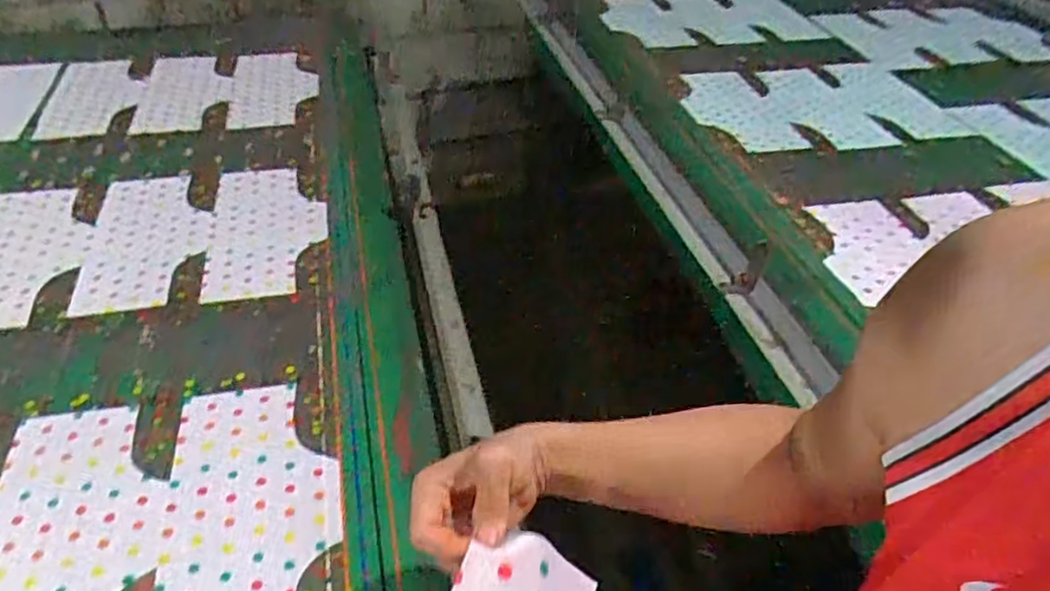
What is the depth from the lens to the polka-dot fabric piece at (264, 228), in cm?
99.5
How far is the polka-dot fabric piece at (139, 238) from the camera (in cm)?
97.3
